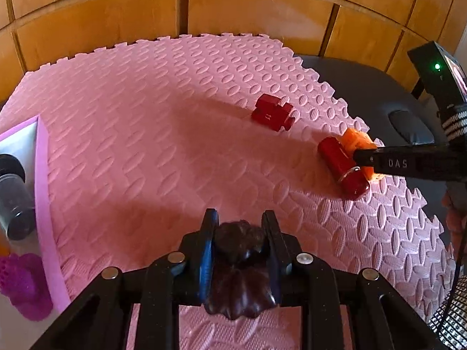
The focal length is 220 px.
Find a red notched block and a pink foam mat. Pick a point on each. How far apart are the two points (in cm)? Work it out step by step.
Red notched block: pixel (272, 113), depth ≈ 23.4 cm
Pink foam mat: pixel (154, 138), depth ≈ 21.6 cm
Gap in the image plane ≈ 12.7 cm
Depth gap = 23.4 − 21.6 = 1.8 cm
Distance = √(gap in the image plane² + depth gap²) = √(12.7² + 1.8²) = 12.8 cm
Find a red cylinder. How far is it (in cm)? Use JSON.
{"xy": [342, 168], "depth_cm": 19.6}
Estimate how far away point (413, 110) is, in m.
0.432
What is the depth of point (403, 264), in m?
0.152
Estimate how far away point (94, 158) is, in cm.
18.7
